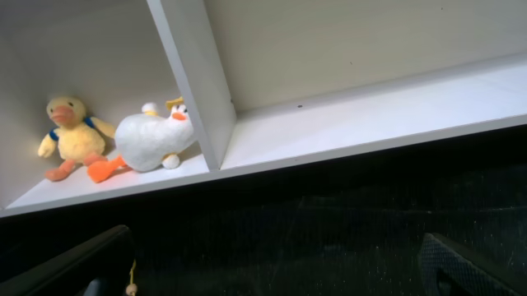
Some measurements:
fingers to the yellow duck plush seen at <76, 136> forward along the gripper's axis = 30.2 cm.
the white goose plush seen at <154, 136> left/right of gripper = Left.
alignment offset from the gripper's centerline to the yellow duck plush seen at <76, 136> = 29.8 cm to the left, 10.5 cm down.
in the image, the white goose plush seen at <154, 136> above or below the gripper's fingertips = Above.
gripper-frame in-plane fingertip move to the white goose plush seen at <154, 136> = 13.8 cm to the left, 6.9 cm down.
